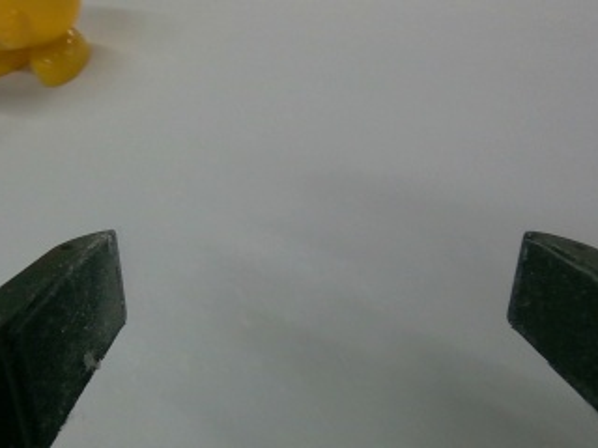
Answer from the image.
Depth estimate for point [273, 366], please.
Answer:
4.9 in.
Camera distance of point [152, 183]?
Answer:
7.2 in.
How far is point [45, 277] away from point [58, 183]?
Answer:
5.8 in.
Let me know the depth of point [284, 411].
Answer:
4.6 in.
